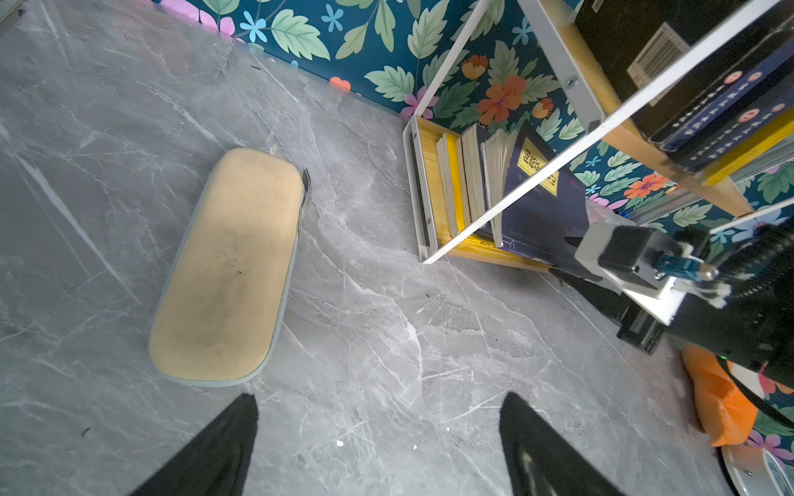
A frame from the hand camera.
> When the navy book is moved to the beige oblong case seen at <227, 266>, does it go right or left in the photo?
left
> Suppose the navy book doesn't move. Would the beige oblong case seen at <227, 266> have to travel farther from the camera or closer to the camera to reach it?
farther
